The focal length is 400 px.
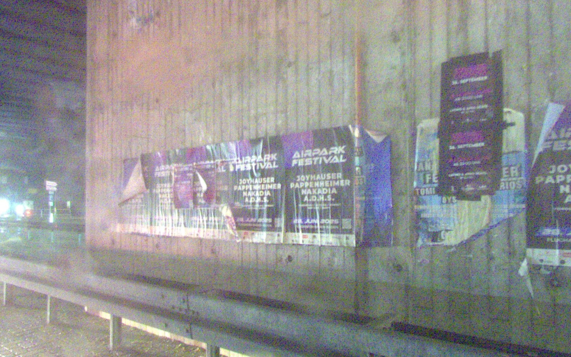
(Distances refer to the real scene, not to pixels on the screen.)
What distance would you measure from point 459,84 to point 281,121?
1.28 metres

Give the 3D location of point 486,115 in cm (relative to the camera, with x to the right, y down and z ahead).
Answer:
(113, -34, 240)

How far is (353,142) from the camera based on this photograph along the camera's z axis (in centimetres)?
284

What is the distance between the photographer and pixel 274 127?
3.21 m

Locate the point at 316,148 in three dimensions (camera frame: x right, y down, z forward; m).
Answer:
(0.22, -0.21, 3.00)

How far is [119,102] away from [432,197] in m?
3.56

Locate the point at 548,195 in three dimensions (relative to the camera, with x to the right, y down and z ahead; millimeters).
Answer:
(1367, 92, 2220)

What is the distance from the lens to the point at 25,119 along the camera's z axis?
52.1 ft

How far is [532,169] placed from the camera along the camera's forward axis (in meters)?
2.27

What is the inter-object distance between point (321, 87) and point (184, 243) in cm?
188

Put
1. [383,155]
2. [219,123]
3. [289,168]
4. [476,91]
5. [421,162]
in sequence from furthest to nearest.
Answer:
[219,123]
[289,168]
[383,155]
[421,162]
[476,91]

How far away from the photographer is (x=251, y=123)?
3387 millimetres

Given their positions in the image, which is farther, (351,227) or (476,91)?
(351,227)

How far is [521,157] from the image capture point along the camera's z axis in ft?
7.61

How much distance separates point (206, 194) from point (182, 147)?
61 centimetres

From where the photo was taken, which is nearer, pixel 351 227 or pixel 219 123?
pixel 351 227

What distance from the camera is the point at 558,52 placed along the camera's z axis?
2256mm

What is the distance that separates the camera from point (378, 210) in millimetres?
2788

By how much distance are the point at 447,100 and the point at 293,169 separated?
116 centimetres

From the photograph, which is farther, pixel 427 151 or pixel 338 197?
pixel 338 197

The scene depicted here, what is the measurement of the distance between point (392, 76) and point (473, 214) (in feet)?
3.32

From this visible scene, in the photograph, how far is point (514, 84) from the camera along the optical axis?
2.32m

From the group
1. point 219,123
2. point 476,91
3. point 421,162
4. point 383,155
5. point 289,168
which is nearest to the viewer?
point 476,91
